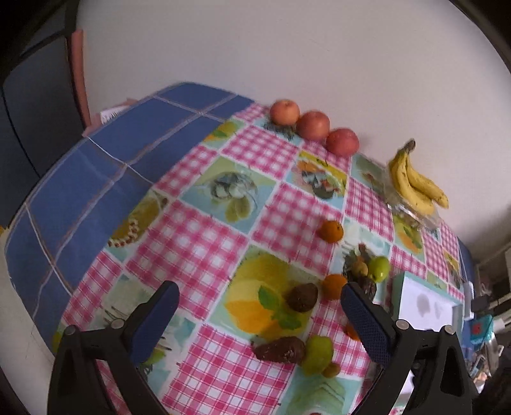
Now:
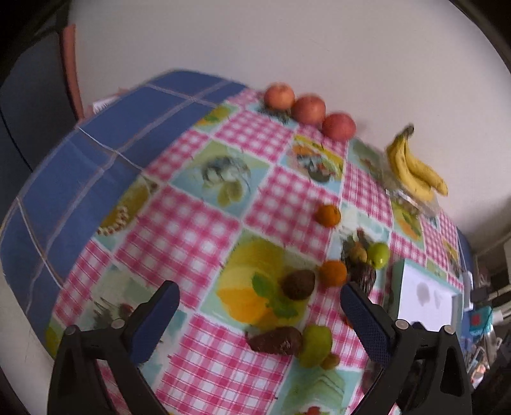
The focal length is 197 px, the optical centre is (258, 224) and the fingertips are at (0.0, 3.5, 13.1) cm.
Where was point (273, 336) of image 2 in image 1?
[277, 345]
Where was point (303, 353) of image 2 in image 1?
[306, 362]
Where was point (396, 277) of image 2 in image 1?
[396, 290]
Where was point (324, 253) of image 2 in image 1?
[327, 268]
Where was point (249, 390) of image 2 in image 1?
[253, 397]
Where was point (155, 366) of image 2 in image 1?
[163, 373]
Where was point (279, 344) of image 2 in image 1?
[283, 353]
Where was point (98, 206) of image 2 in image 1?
[108, 217]
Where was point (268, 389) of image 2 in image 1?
[271, 395]
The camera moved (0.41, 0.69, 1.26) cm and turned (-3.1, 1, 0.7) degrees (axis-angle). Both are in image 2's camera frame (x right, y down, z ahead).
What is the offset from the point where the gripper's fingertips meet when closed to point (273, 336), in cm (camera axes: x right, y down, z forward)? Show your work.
Match in image 1: (277, 345)
Lens distortion: too large to triangulate
Depth ≈ 17.4 cm
Right of the camera ≈ 1.5 cm
Down from the camera ≈ 11.2 cm
From the fingertips = (right, down, depth) - fingertips = (1.5, 11.2, 17.4) - (0.0, 3.5, 13.1) = (1.5, 7.7, 4.3) cm
Between the fingers? no
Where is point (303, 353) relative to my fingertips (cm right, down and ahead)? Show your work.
Match in image 1: (306, 362)
Lens distortion: too large to triangulate
Depth ≈ 16.9 cm
Right of the camera ≈ 4.7 cm
Down from the camera ≈ 13.4 cm
From the fingertips = (right, down, depth) - fingertips = (4.7, 13.4, 16.9) - (0.0, 3.5, 13.1) = (4.7, 9.9, 3.8) cm
Between the fingers? no
